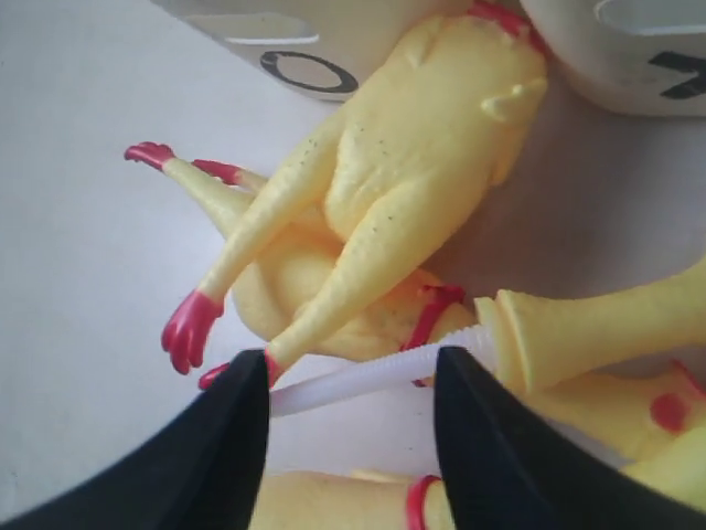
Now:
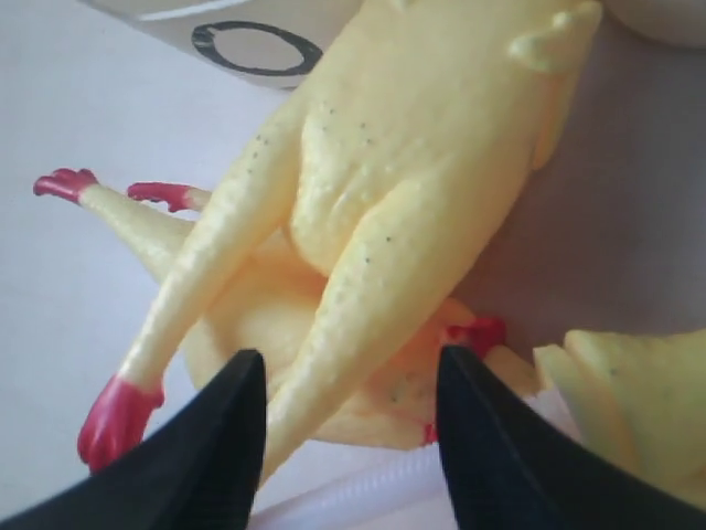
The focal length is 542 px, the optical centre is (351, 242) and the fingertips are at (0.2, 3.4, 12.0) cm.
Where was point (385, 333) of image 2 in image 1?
[381, 278]
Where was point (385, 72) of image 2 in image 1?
[400, 108]
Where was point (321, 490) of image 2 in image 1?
[326, 377]
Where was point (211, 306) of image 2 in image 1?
[262, 252]
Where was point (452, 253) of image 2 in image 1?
[430, 233]
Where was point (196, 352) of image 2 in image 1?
[246, 285]
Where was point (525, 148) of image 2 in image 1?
[486, 170]
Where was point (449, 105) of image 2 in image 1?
[439, 136]
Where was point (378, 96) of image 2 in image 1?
[394, 124]
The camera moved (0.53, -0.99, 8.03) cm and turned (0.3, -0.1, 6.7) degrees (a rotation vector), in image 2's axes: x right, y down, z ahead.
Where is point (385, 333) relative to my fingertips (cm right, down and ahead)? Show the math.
In image 1: (381, 278)
Lens distortion: small
Corrected for the turn = (381, 278) rotated by (-0.3, 0.1, -6.7) degrees = (386, 277)
Shift in y = 277 - 333 = -56 px
Pixels from centre = 277 - 242 = 35 px
Depth = (focal length · move down - pixels from centre · move ahead) / shift = (542 · (-0.99) - 35 · 8.03) / (-56) = (-536.58 - 281.05) / (-56) = -817.63 / (-56) = 14.6 cm
Right of the camera = (x - centre x) · depth / focal length = (385 - 351) · 14.6 / 542 = 0.9 cm
Down from the camera = (y - centre y) · depth / focal length = (333 - 242) · 14.6 / 542 = 2.5 cm
Offset = (right, down, depth) - fingertips = (0.9, 2.5, 14.6) - (0.2, 3.4, 12.0) = (0.7, -0.9, 2.6) cm
Would the fingertips close on that exact spot? no
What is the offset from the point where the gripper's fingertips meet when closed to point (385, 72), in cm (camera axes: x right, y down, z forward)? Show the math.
In image 1: (400, 108)
Lens distortion: small
Corrected for the turn = (400, 108) rotated by (-0.3, 0.1, -6.7) degrees = (385, 106)
Shift in y = 106 - 72 = 34 px
Pixels from centre = 106 - 242 = -136 px
Depth = (focal length · move down - pixels from centre · move ahead) / shift = (542 · (-0.99) - (-136) · 8.03) / 34 = (-536.58 - (-1092.08)) / 34 = 555.5 / 34 = 16.3 cm
Right of the camera = (x - centre x) · depth / focal length = (385 - 351) · 16.3 / 542 = 1.0 cm
Down from the camera = (y - centre y) · depth / focal length = (72 - 242) · 16.3 / 542 = -5.1 cm
Offset = (right, down, depth) - fingertips = (1.0, -5.1, 16.3) - (0.2, 3.4, 12.0) = (0.8, -8.5, 4.3) cm
Would the fingertips close on that exact spot? no
